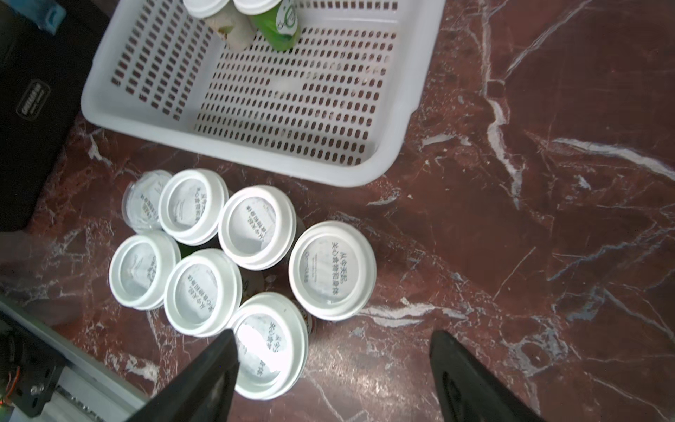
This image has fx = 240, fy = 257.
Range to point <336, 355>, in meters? Its depth is about 0.24 meters.
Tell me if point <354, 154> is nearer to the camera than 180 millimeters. no
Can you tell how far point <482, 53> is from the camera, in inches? 11 inches.
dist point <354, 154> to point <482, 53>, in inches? It's about 7 inches.
